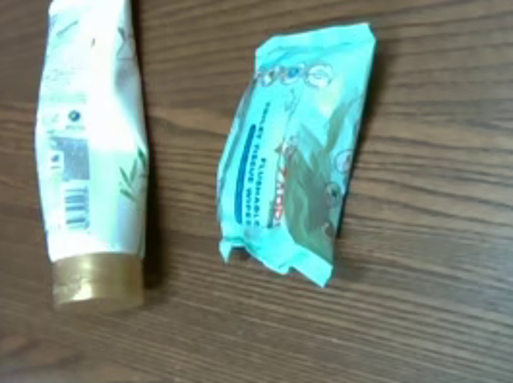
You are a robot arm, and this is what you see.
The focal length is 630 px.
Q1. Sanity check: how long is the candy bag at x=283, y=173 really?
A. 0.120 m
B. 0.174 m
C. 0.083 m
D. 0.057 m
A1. A

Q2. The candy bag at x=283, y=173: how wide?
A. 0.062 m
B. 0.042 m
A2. A

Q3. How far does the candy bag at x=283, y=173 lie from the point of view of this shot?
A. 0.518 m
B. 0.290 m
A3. B

